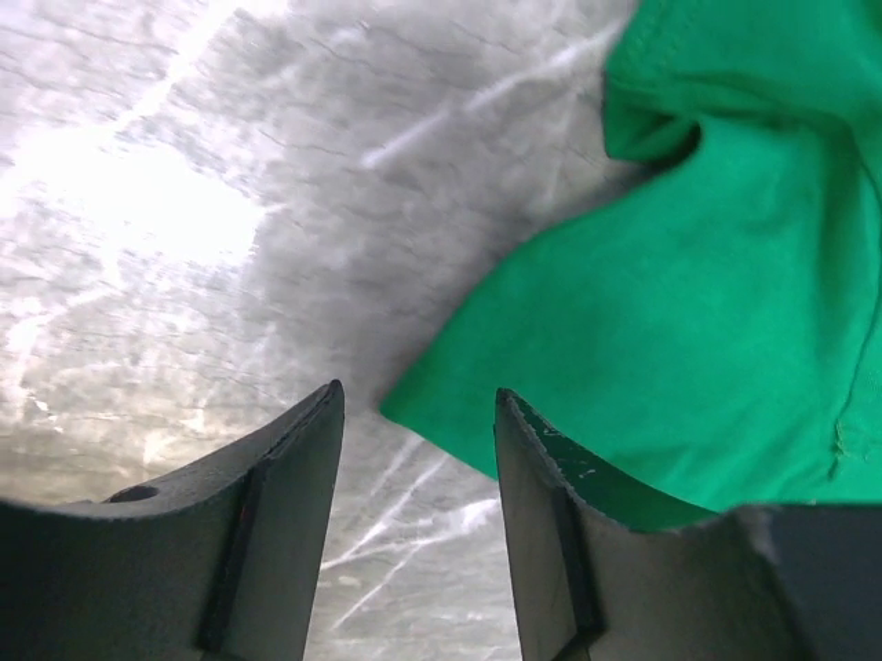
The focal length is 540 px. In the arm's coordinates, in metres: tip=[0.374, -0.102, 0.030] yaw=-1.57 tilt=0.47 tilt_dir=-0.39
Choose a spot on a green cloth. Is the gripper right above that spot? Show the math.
Green cloth: at (686, 327)
Where the gripper would land: (408, 366)
Offset right in the image ≈ 0.091 m
Offset up in the image ≈ 0.008 m
Image right, in the arm's axes = (cos(yaw), sin(yaw)) = (cos(-1.57), sin(-1.57)) = (0.001, -1.000)
Image up, in the arm's axes = (-sin(yaw), cos(yaw)) = (1.000, 0.001)
Move = offset right × image right + offset up × image up = 0.091 × (0.001, -1.000) + 0.008 × (1.000, 0.001) = (0.008, -0.091) m
Target = tip + move = (0.374, -0.102) + (0.008, -0.091) = (0.382, -0.193) m
Length of the move = √(0.008² + (-0.091)²) = 0.091 m
Lined up (within 0.02 m)? 0.091 ≥ 0.02, so no
